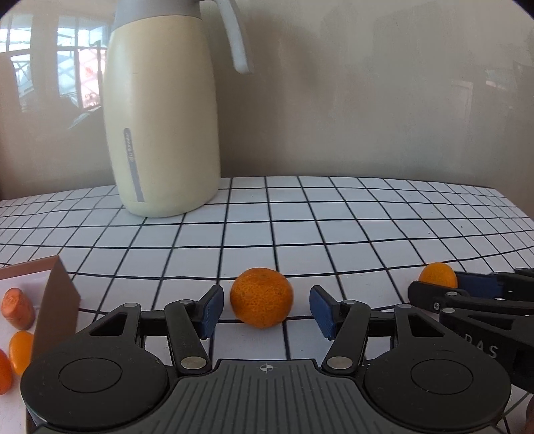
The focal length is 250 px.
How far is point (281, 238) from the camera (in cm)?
22.7
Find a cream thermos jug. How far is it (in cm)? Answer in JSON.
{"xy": [160, 106], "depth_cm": 19.9}
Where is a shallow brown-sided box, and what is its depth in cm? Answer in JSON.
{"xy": [58, 286], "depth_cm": 12.7}
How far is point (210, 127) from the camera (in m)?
0.265
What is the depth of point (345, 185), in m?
0.324
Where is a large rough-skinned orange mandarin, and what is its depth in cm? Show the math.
Pixel: (260, 294)
Edges: (231, 287), (291, 307)
Size in the image = √((291 − 231)² + (307 − 287)²) = 63 px
True size ≈ 3.4 cm
Distance = focal length × true size ÷ size in the image = 250 × 3.4 ÷ 63 = 13.5 cm
